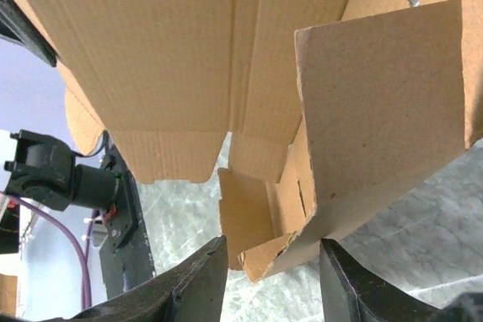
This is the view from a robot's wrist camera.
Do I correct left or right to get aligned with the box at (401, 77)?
right

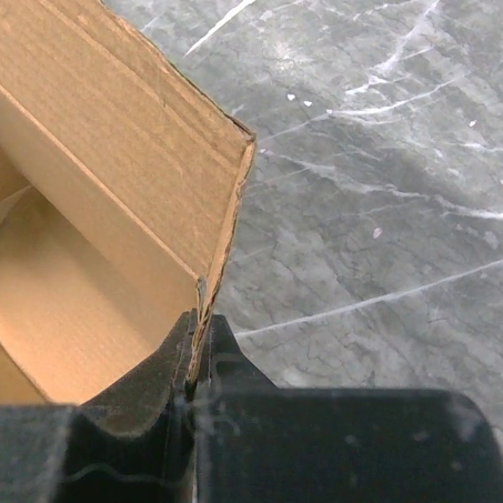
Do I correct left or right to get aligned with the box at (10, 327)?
left

